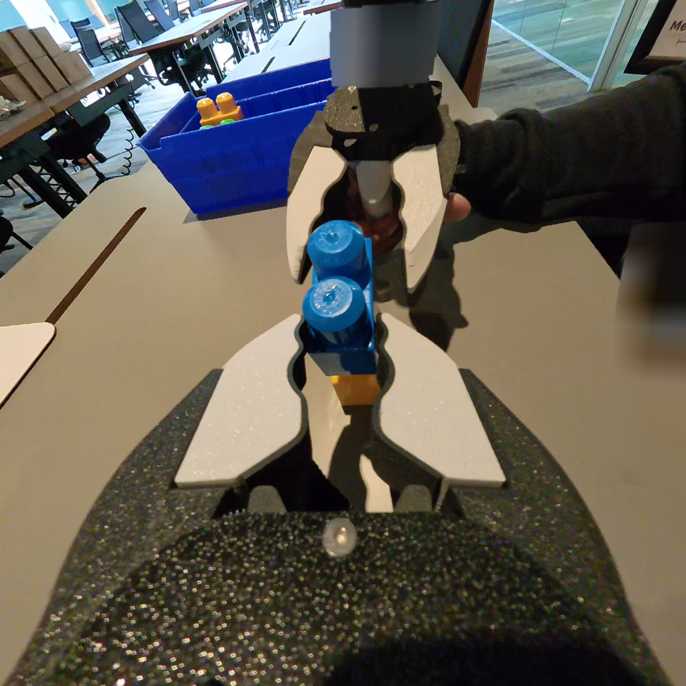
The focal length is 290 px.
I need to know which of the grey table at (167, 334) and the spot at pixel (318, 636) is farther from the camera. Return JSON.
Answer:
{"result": "grey table at (167, 334)"}
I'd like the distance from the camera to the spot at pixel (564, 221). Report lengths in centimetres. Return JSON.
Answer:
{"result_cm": 29}
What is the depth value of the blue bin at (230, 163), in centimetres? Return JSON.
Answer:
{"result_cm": 37}
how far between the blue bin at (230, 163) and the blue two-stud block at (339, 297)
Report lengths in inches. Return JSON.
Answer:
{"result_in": 14}
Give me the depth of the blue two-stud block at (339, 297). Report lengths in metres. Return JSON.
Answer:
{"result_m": 0.12}
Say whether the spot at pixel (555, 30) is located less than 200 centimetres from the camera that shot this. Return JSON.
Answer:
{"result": false}
